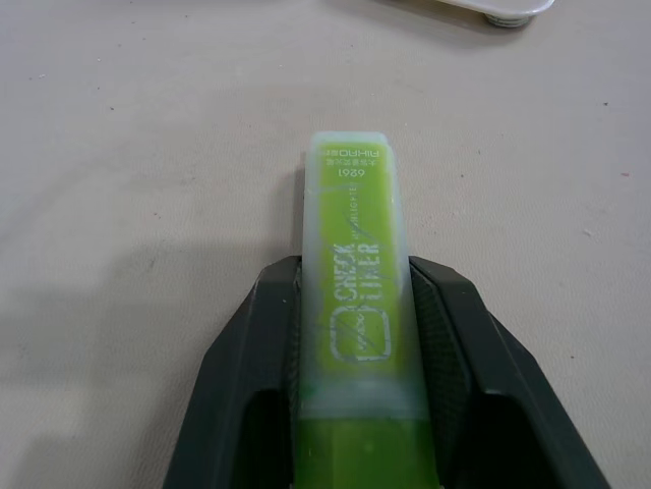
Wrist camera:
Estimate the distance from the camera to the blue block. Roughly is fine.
not in the image

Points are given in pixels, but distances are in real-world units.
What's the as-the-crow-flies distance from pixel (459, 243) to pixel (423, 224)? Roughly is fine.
1 centimeter

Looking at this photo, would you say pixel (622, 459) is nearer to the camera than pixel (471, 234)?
yes

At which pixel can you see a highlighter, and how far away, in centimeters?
(351, 220), 10 centimeters

